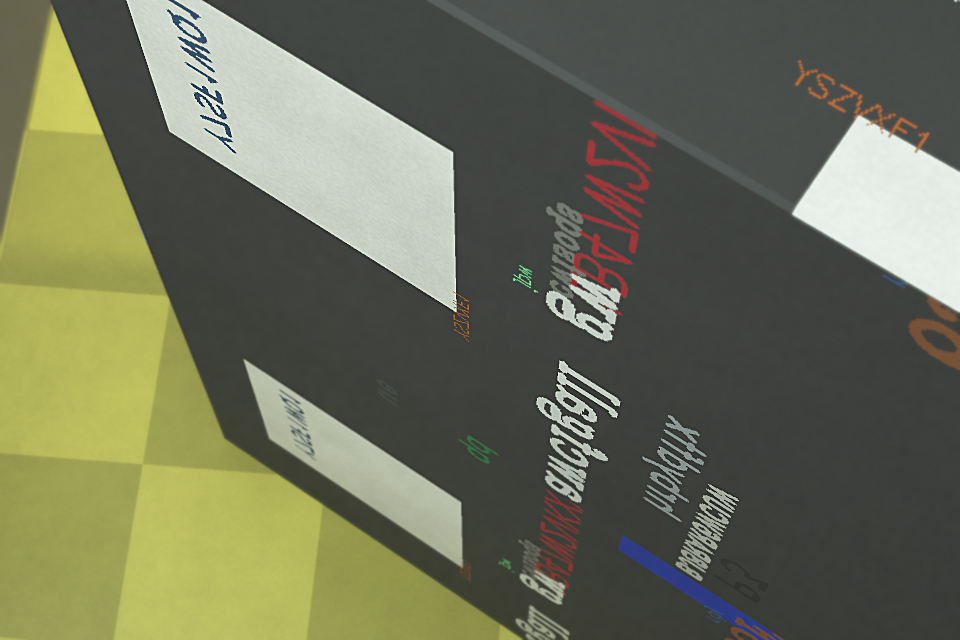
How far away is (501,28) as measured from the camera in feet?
0.654

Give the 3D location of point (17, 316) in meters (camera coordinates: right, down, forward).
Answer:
(-0.130, -0.001, 0.487)

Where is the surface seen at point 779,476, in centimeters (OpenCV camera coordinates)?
(4.4, 2.3, 25.5)

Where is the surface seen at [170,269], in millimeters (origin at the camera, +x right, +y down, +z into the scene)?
(-65, -11, 365)

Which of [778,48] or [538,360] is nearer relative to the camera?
[778,48]

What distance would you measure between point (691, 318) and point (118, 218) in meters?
0.302

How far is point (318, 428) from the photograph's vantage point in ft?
1.309

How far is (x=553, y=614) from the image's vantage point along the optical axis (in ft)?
1.338

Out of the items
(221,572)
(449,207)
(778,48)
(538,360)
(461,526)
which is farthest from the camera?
(221,572)

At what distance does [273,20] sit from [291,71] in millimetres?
12

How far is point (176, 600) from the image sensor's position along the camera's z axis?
0.455 m

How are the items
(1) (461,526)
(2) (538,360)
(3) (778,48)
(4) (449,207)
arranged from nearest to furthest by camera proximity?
(3) (778,48)
(4) (449,207)
(2) (538,360)
(1) (461,526)

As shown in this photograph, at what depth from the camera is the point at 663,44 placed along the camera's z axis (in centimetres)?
19.9

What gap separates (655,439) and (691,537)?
3.5 cm

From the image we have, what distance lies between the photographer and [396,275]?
11.18 inches

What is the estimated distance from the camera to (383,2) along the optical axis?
209 mm

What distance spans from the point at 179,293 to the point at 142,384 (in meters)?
0.109

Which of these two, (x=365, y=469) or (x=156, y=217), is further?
(x=365, y=469)

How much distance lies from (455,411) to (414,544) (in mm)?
119

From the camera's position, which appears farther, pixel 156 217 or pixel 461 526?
pixel 461 526

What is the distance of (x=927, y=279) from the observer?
187 mm

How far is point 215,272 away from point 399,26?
5.67 inches

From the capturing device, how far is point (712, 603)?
0.325 meters
